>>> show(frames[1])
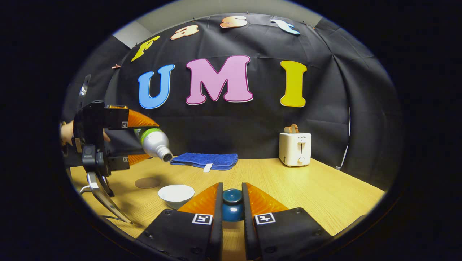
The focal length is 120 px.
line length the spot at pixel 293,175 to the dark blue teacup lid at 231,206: 14.2 inches
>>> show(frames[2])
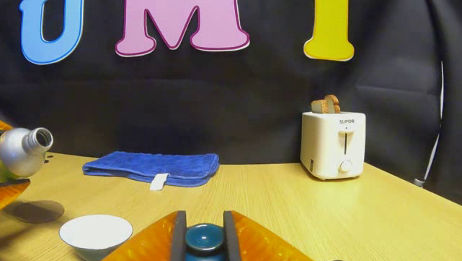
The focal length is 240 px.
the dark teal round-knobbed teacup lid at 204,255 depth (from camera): 4.0 inches
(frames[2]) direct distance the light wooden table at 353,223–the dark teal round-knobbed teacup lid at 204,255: 11.0 inches
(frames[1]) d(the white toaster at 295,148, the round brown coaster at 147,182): 23.0 inches
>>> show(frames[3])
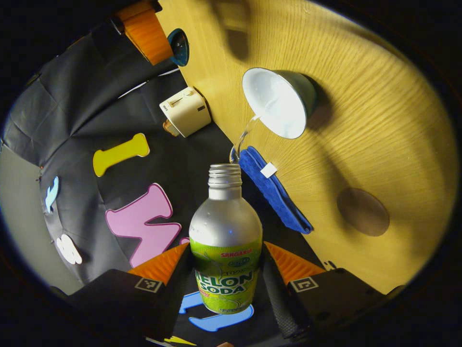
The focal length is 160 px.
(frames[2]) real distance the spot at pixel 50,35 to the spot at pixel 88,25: 6.5 inches
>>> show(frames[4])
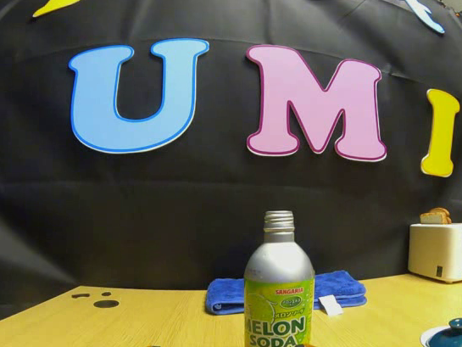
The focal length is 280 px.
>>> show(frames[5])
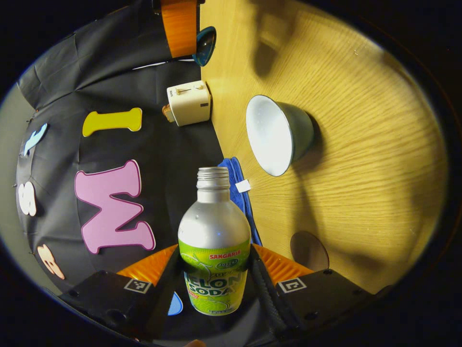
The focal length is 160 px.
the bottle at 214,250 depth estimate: 3.6 inches
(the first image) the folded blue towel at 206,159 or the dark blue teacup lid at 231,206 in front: the dark blue teacup lid
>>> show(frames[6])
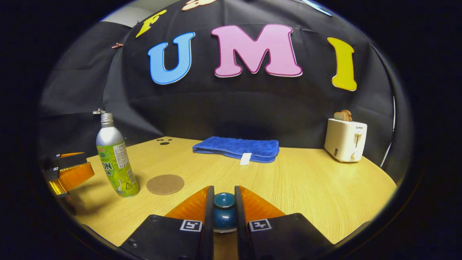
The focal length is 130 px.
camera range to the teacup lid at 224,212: 3.6 inches
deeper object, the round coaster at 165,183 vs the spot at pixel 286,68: the spot at pixel 286,68
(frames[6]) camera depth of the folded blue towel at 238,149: 20.6 inches
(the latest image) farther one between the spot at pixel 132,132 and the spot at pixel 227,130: the spot at pixel 132,132
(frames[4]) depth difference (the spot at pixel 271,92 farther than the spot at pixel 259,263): 15.1 inches
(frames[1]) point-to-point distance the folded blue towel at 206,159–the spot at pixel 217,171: 5.8 inches
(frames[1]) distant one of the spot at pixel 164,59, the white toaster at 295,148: the spot at pixel 164,59
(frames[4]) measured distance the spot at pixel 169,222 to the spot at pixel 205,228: 3.2 inches
